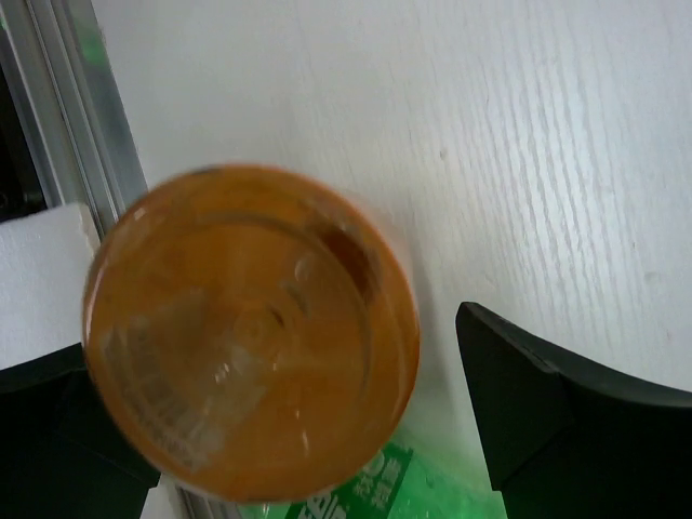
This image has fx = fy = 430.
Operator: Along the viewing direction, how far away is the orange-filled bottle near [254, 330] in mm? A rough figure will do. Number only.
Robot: 81
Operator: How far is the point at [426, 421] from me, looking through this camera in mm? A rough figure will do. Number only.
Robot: 193
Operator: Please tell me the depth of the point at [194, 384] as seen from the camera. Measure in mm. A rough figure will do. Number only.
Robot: 82
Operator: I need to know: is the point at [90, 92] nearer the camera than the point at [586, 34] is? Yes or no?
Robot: no
